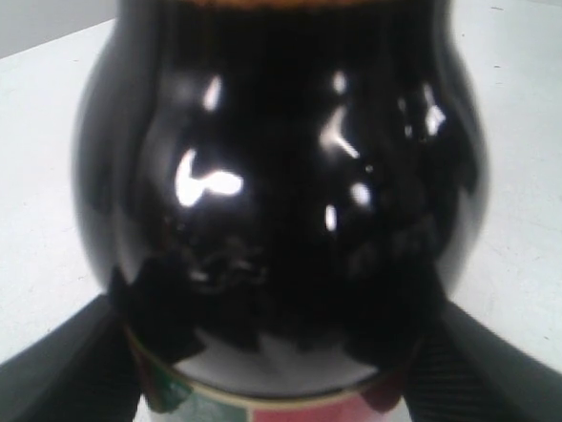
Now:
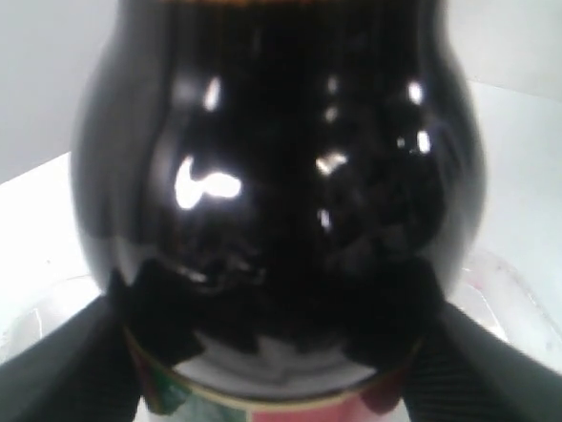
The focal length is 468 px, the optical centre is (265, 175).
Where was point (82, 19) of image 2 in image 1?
out of view
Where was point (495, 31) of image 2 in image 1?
out of view
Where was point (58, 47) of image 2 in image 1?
out of view
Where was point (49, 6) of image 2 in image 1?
out of view
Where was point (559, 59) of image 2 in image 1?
out of view
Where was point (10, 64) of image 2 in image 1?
out of view
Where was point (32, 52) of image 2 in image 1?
out of view
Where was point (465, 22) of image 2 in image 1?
out of view
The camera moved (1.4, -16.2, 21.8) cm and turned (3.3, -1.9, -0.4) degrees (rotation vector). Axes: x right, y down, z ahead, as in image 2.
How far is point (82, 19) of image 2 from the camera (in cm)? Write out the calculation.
Same point in image 1: out of view, so can't triangulate
Depth by eye ≈ 46.7 cm
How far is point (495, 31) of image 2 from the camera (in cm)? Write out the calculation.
Same point in image 1: out of view, so can't triangulate
Depth by eye ≈ 62.1 cm
